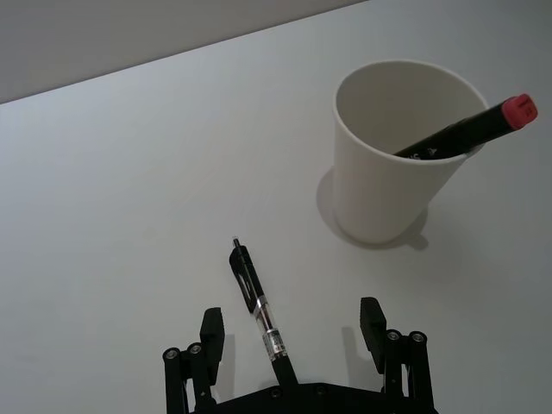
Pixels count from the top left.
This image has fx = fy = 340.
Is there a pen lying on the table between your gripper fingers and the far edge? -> Yes, a pen is there.
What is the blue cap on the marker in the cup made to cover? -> The marker's cap end is red, not blue.
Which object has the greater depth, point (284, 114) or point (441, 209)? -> Probably point (284, 114).
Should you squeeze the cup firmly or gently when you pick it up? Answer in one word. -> Gently
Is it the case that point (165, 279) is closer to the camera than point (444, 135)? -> no
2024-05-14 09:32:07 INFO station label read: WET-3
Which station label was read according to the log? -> The station label read was WET-3.
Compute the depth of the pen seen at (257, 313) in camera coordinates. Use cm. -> The pen seen at (257, 313) sits about 23.4 centimetres away.
